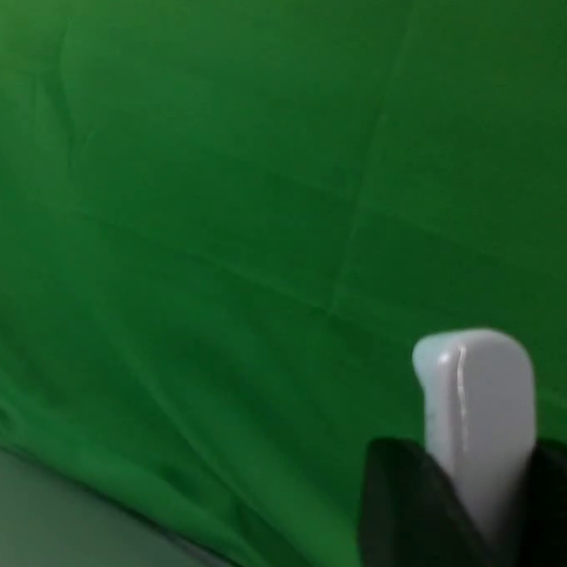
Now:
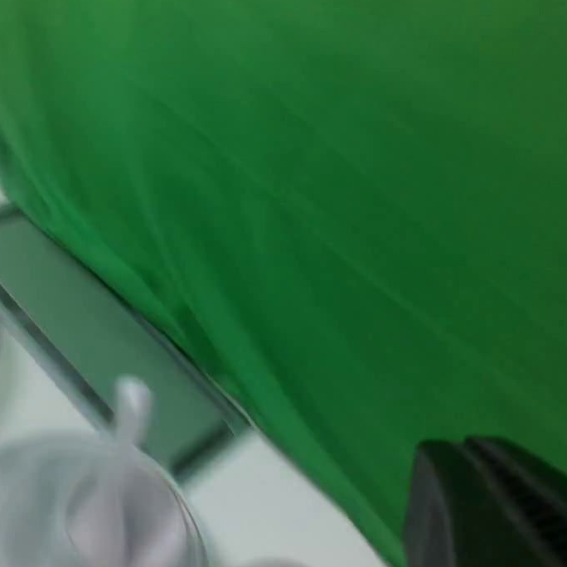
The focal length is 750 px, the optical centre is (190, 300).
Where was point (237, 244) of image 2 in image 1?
[286, 384]
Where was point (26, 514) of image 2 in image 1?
out of view
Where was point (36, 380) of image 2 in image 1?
out of view
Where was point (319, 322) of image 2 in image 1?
hidden
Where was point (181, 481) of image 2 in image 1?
out of view
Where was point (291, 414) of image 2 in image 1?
out of view
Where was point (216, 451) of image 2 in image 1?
out of view
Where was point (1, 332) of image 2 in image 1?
out of view
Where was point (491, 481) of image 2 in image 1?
on the gripper
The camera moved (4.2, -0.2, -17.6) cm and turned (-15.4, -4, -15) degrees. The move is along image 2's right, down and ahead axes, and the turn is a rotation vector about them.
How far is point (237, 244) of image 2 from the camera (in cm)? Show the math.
Same point in image 1: (286, 384)
Lens distortion: small
Without the rotation = (286, 384) rotated by (15.4, 4, 15) degrees = (341, 213)
Shift in x = 341 − 237 = 104 px
Pixels from centre = 341 − 190 = 151 px
Depth = (focal length × move right − pixels from centre × move ahead) ÷ shift = (750 × 4.2 − 151 × (-17.6)) ÷ 104 = (3150 − (-2657.6)) ÷ 104 = 5807.6 ÷ 104 = 55.8 cm
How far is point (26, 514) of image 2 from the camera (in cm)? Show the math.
Same point in image 1: out of view, so can't triangulate
Depth by eye ≈ 46.9 cm
